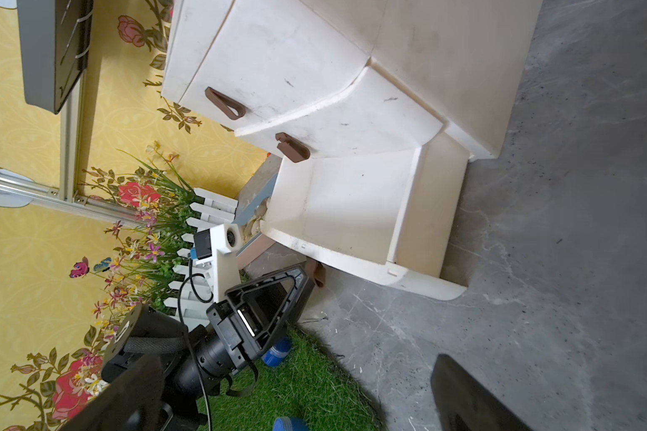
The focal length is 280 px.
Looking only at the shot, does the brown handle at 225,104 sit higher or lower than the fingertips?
higher
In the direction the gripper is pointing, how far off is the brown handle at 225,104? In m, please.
0.190 m
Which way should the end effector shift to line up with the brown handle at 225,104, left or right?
left
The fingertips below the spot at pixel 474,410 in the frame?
no
